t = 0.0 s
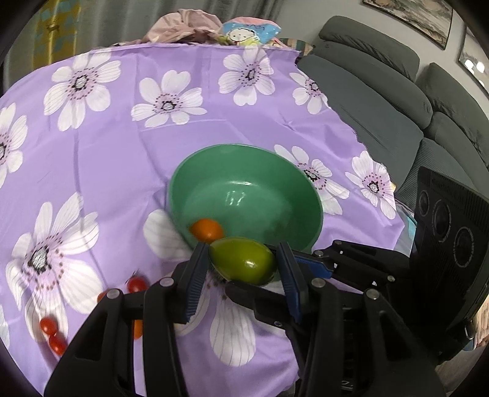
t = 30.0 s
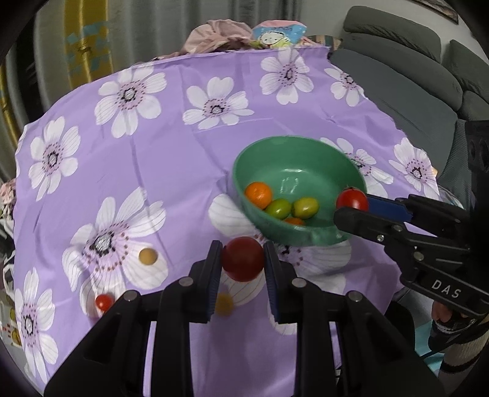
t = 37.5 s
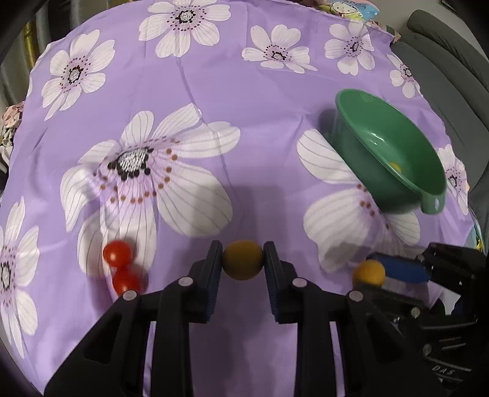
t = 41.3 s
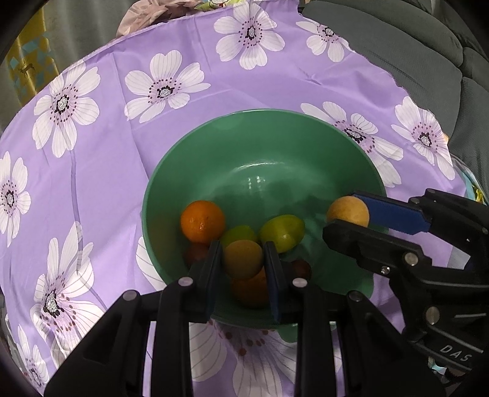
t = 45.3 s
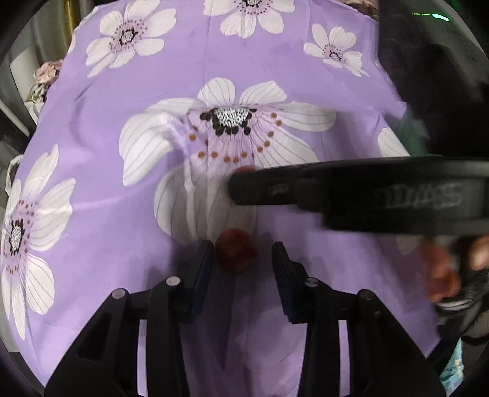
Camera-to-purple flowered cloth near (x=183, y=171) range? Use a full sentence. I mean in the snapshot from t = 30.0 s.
Measured from the camera, the purple flowered cloth near (x=183, y=171) is 36.3 cm away.
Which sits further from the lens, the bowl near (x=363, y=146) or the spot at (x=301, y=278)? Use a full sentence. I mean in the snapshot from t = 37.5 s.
As for the spot at (x=301, y=278) and the bowl near (x=363, y=146), the farther away is the bowl near (x=363, y=146).
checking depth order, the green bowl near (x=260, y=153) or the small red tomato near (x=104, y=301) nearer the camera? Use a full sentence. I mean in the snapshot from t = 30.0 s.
The nearer to the camera, of the green bowl near (x=260, y=153) and the small red tomato near (x=104, y=301), is the small red tomato.
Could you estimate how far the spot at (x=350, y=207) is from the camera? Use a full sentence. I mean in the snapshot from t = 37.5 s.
The spot at (x=350, y=207) appears at a camera distance of 17.3 cm.
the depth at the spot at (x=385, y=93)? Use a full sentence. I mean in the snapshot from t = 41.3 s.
The camera sees the spot at (x=385, y=93) at a depth of 33.6 cm.
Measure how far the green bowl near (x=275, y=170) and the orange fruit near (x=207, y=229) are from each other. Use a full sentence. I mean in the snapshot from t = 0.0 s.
The distance from the green bowl near (x=275, y=170) to the orange fruit near (x=207, y=229) is 15.7 cm.
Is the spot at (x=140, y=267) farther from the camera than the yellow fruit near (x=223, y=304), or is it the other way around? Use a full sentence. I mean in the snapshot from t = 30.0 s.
Between the yellow fruit near (x=223, y=304) and the spot at (x=140, y=267), the one that lies farther from the camera is the spot at (x=140, y=267).
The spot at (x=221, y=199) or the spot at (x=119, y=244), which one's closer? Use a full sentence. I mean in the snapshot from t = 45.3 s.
Between the spot at (x=119, y=244) and the spot at (x=221, y=199), the one that comes first in depth is the spot at (x=119, y=244).
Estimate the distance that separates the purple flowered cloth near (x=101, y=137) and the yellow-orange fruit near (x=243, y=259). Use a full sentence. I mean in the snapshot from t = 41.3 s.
The yellow-orange fruit near (x=243, y=259) lies at a distance from the purple flowered cloth near (x=101, y=137) of about 43.2 cm.
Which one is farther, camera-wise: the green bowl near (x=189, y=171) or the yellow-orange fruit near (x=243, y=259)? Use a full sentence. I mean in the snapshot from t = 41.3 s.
Between the green bowl near (x=189, y=171) and the yellow-orange fruit near (x=243, y=259), the greater distance from the camera belongs to the green bowl.
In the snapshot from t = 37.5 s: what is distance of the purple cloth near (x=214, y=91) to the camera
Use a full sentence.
The depth of the purple cloth near (x=214, y=91) is 28.3 cm.
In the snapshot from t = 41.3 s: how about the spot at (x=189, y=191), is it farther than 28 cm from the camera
no
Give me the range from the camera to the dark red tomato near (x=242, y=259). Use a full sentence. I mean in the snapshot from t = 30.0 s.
The distance between the camera and the dark red tomato near (x=242, y=259) comes out to 10.2 cm.
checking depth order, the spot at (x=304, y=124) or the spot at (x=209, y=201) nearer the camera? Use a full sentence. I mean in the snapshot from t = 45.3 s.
Of the spot at (x=304, y=124) and the spot at (x=209, y=201), the shallower in depth is the spot at (x=209, y=201).
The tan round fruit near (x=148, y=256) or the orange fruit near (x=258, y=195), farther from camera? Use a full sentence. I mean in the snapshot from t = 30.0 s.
Of the tan round fruit near (x=148, y=256) and the orange fruit near (x=258, y=195), the one farther from the camera is the orange fruit.
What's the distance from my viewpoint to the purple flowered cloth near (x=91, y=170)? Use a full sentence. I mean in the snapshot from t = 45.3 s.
The depth at the purple flowered cloth near (x=91, y=170) is 14.5 cm.
